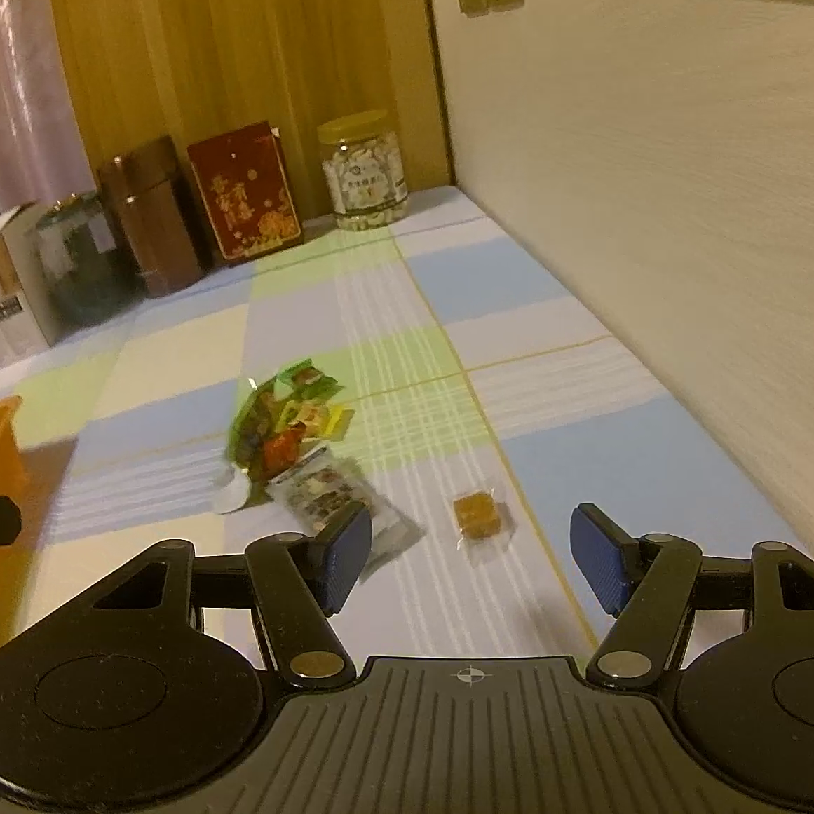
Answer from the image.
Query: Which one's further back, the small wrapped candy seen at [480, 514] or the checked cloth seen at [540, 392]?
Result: The checked cloth.
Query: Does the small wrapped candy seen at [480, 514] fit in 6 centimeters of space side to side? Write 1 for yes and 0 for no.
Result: 1
